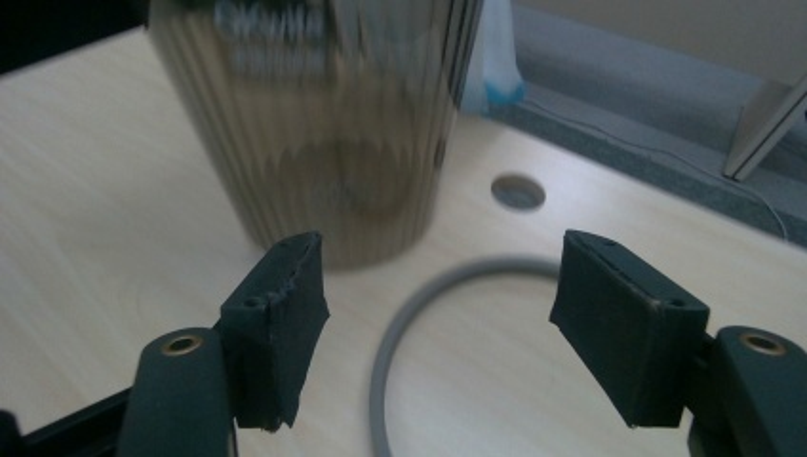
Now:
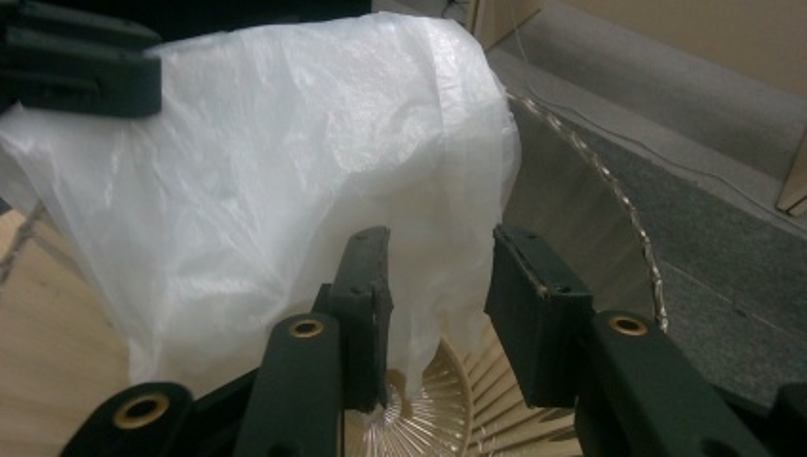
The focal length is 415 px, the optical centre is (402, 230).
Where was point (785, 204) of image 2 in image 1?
[729, 171]
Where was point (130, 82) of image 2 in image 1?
moved
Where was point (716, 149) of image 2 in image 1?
[665, 130]
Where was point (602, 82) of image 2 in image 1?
[557, 80]
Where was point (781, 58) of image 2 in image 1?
[704, 33]
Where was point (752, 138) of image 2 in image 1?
[695, 121]
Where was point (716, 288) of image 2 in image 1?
hidden
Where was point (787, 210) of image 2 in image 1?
[732, 176]
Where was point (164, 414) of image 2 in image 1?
on the gripper
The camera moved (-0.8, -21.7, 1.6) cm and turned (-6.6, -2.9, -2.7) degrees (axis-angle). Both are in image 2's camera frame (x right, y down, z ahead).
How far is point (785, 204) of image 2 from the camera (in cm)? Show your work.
In image 1: (729, 171)
Lens distortion: small
With the camera's turn undone = (729, 171) rotated by (6.6, 2.9, 2.7) degrees = (776, 135)
Shift in y = 135 − 204 = -69 px
Pixels from centre = 135 − 230 = -95 px
Depth = (focal length × move down − pixels from centre × move ahead) / shift = (415 × (-21.7) − (-95) × 1.6) / (-69) = (-9005.5 − (-152)) / (-69) = -8853.5 / (-69) = 128.3 cm
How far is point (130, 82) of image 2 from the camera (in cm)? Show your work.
In image 1: it moved, so can't triangulate
Estimated depth ≈ 12.9 cm
